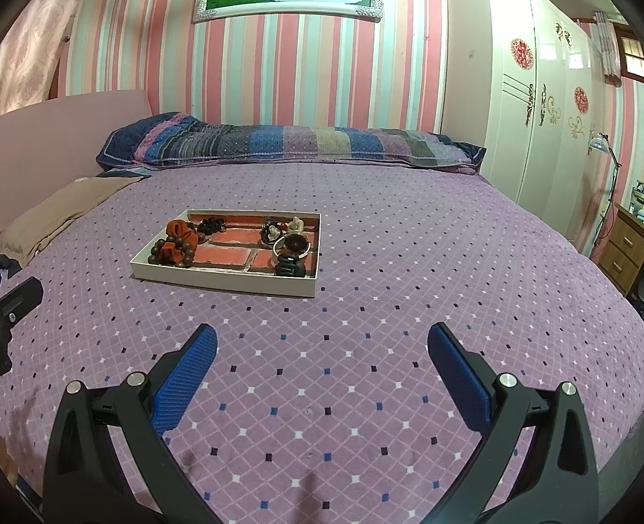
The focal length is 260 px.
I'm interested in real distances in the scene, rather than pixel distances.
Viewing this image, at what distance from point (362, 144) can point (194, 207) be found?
34.64 inches

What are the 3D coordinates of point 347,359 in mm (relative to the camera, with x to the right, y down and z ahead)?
(30, 115, 289)

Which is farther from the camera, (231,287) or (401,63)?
(401,63)

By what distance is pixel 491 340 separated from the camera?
0.306 m

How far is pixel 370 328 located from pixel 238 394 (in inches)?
7.34

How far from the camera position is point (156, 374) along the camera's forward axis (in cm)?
6.3

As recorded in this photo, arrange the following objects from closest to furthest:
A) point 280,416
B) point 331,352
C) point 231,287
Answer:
point 280,416 → point 331,352 → point 231,287

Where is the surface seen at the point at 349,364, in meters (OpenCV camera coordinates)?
(0.032, 0.119, 0.283)

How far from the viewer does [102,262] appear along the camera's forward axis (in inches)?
15.85

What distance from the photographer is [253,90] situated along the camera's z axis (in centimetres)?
147.7

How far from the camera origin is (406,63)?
138.9 cm

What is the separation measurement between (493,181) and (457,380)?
168.0 cm

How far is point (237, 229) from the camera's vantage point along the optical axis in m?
0.555

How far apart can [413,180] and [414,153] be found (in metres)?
0.332

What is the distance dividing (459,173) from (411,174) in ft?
1.362

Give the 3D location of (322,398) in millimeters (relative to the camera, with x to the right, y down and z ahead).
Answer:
(1, 143, 244)

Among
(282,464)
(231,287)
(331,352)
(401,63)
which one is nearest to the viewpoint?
(282,464)

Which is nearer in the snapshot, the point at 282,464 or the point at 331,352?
the point at 282,464

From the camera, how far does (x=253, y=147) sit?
1.120 meters

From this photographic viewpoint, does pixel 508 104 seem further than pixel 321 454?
Yes

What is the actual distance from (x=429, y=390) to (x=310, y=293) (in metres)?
0.215

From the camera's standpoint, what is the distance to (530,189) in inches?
51.67

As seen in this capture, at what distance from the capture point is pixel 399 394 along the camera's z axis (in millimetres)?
246
